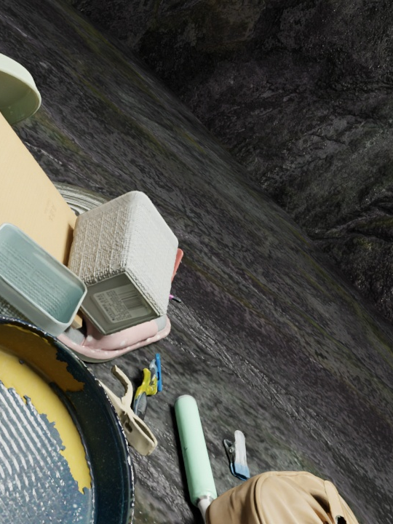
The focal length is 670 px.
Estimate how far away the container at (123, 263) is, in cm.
68.9
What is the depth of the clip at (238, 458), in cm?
76.3
